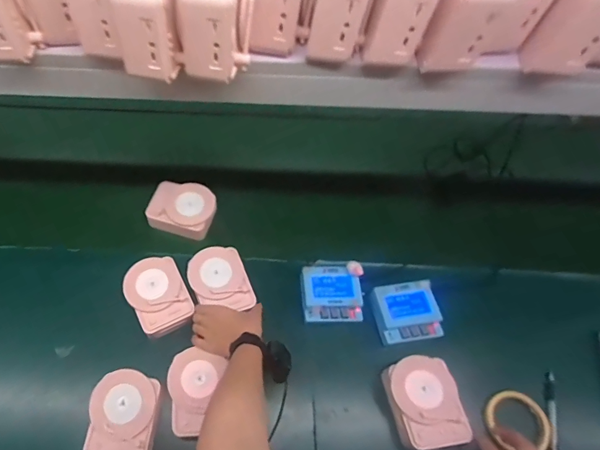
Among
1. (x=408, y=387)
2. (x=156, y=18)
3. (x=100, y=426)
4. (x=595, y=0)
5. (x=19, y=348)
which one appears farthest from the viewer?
(x=19, y=348)

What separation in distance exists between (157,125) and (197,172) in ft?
0.45

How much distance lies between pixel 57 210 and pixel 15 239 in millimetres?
105

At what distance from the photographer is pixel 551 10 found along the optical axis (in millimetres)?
416

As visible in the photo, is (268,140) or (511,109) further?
(268,140)

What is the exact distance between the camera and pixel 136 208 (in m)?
0.91

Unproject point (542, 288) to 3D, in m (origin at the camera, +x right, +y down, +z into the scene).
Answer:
(0.437, 0.120, 0.846)

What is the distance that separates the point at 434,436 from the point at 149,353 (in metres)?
0.59

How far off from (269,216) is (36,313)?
0.56m

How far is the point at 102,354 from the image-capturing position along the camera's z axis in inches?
33.34

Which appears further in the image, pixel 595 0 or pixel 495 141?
pixel 495 141

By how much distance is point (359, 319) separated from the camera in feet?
2.42

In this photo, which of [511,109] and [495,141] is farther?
[495,141]

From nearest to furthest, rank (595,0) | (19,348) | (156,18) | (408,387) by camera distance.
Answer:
(156,18)
(595,0)
(408,387)
(19,348)

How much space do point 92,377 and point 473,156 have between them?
909 mm

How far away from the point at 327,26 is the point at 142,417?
582 millimetres

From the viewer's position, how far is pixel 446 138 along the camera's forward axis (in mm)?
822

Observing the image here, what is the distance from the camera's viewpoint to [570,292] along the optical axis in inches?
33.43

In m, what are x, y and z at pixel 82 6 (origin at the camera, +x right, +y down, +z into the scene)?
(-0.198, -0.198, 0.342)

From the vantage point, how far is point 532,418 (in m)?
0.72

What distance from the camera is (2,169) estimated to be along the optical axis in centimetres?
77.3

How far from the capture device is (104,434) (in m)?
0.56

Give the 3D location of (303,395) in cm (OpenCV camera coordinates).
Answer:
(-0.1, 29.6, 70.7)
